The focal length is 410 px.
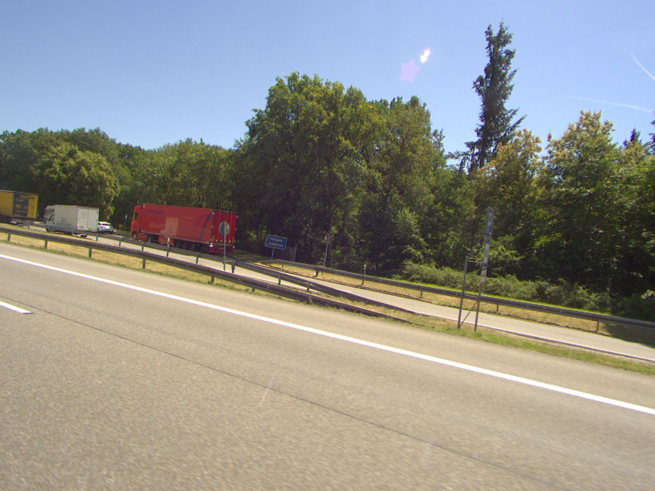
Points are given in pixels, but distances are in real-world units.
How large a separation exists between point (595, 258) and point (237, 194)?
110 feet

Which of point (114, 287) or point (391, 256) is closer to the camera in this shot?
point (114, 287)

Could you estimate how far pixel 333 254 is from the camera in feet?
167

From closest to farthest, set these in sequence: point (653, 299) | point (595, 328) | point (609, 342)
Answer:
point (609, 342)
point (595, 328)
point (653, 299)

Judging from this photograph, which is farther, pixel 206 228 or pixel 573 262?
pixel 206 228

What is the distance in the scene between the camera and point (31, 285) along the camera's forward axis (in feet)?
31.0

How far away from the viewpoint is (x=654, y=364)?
1089 cm

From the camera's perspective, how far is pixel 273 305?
11.7m

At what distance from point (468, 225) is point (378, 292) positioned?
69.5ft

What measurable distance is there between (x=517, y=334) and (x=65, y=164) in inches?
3281

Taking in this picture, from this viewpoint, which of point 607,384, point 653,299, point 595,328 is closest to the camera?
point 607,384

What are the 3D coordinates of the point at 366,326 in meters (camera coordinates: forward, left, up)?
(9.99, -0.93, -1.90)

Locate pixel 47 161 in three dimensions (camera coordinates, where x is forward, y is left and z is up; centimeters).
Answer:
(7702, 5244, 1516)

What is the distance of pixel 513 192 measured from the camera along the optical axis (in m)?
40.2

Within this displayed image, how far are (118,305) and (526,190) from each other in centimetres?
3700

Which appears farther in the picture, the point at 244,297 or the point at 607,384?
the point at 244,297

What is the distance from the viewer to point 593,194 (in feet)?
98.9

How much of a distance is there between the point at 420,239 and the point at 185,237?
21.5 meters

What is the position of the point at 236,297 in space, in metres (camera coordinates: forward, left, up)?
(12.28, 2.73, -1.49)

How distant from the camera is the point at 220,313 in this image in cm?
918

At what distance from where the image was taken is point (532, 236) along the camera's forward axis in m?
38.9

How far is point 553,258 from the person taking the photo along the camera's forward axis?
1261 inches

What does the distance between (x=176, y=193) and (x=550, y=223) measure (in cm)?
5026
